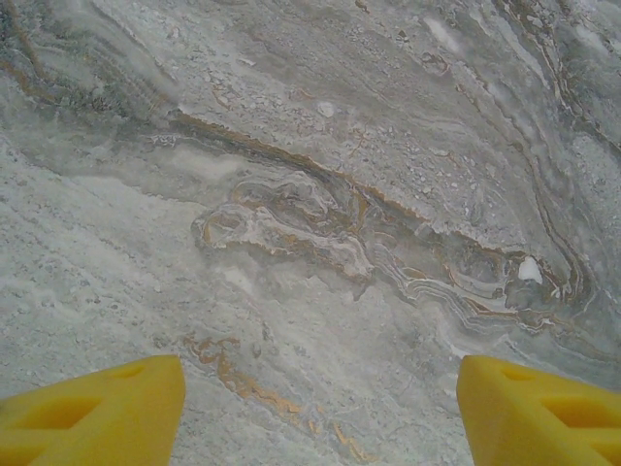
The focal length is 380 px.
The range from the camera to pixel [161, 26] is 0.21 meters.
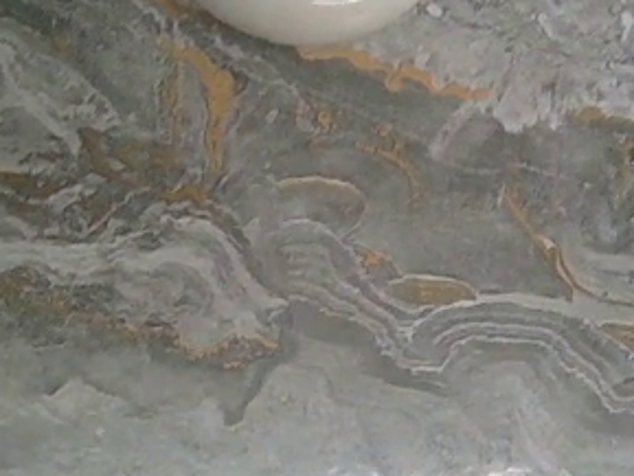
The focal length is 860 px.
The range from the camera to pixel [227, 468] is 0.15 meters.
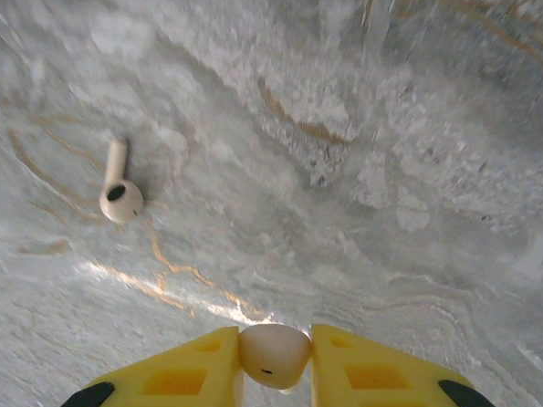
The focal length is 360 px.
The range from the camera to pixel [470, 6] is 0.12 meters.
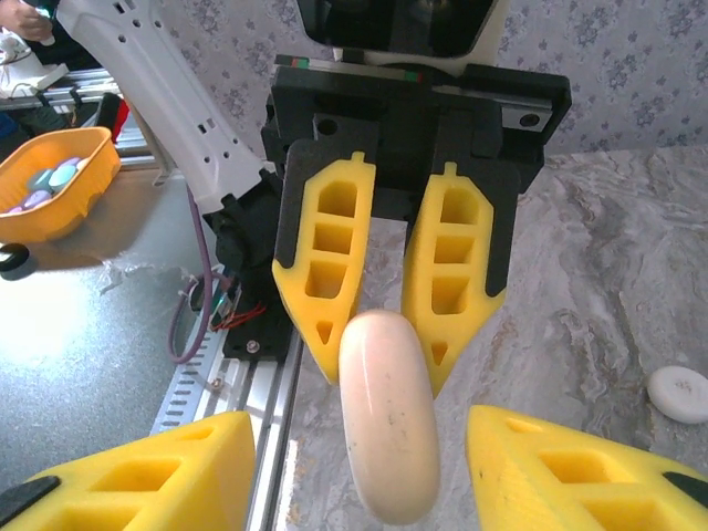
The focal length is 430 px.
The range from the camera to pixel [235, 113] is 0.70 meters.
